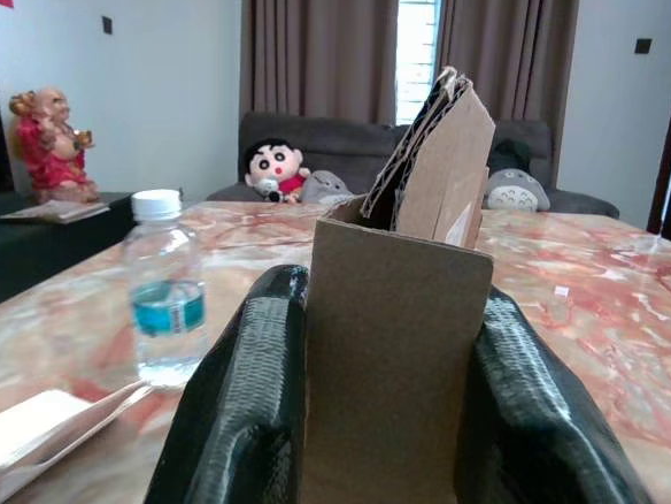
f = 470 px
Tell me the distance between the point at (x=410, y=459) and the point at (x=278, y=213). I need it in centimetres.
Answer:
81.1 cm
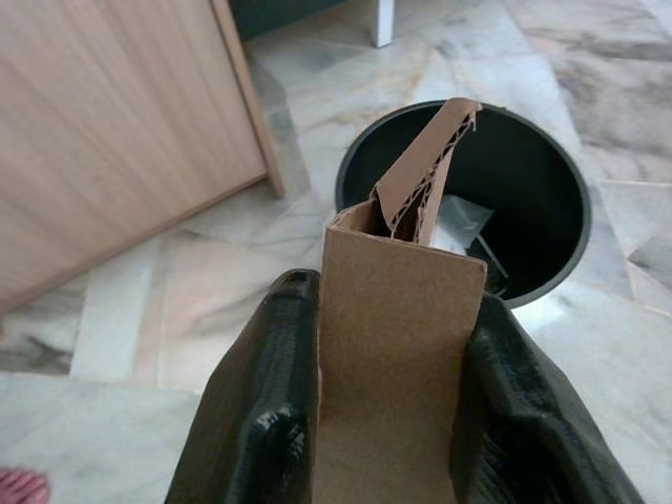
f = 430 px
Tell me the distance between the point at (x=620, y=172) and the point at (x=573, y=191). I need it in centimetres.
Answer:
43.6 cm
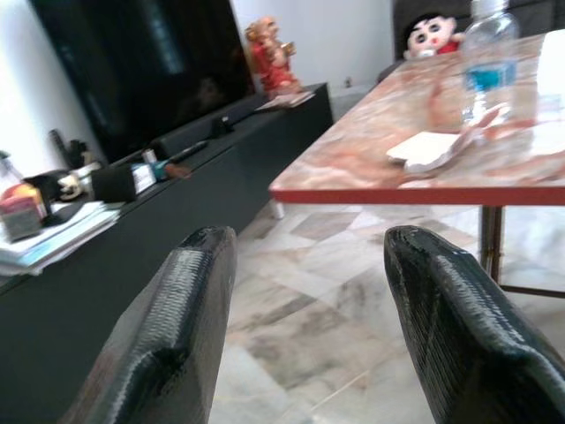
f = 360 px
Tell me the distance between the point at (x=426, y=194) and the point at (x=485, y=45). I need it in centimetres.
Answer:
19.5 cm
